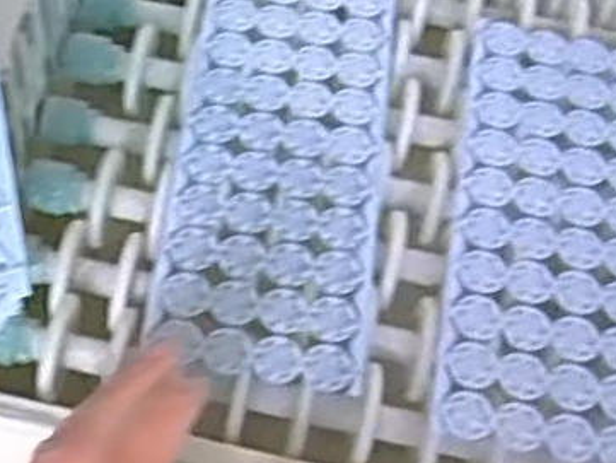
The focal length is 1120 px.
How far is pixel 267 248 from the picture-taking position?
0.438 m

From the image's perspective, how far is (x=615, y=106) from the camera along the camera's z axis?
0.502 m

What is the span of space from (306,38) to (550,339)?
16.7cm

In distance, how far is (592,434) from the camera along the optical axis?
1.376ft

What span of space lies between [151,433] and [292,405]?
10.8 centimetres

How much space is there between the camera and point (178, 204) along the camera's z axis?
44.4 cm

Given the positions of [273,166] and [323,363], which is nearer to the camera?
[323,363]

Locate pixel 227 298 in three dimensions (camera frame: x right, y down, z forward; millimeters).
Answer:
(-30, 25, 424)

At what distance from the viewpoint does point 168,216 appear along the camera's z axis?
1.445 feet

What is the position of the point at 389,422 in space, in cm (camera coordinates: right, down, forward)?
(3.0, 7.1, 42.3)

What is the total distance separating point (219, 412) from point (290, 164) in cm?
10.8

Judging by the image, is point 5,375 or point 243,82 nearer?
point 5,375

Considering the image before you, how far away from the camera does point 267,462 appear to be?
0.407 meters

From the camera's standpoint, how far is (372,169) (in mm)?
465

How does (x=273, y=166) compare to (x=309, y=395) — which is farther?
(x=273, y=166)

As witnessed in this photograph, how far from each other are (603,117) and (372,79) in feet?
0.331

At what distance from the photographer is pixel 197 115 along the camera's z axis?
18.37 inches

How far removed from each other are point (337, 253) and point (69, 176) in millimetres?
116

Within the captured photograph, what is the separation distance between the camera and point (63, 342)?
41.6 centimetres

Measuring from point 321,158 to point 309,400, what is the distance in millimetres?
105

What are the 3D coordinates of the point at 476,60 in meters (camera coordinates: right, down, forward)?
(0.074, -0.076, 0.506)
